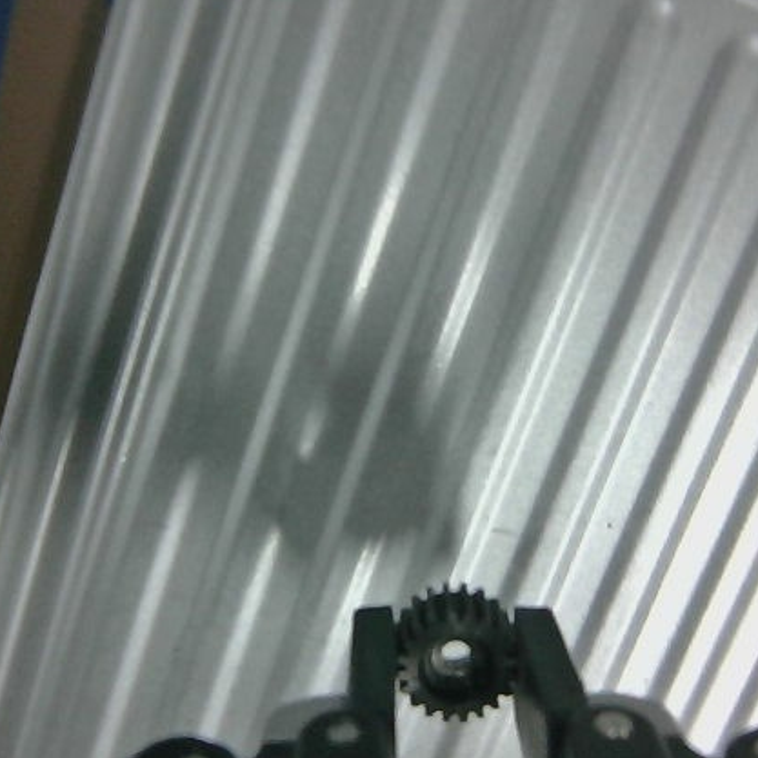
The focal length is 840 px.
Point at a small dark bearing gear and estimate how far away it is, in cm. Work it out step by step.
Pixel: (457, 649)
Endpoints: (455, 589), (455, 715)
Span in the image = 715 − 589 = 126 px
Real span ≈ 2.1 cm
Distance from the camera = focal length × real span / span in the image = 840 × 2.1 / 126 = 14.0 cm
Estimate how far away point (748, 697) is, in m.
0.188
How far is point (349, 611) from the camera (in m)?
0.177
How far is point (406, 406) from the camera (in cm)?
16.9
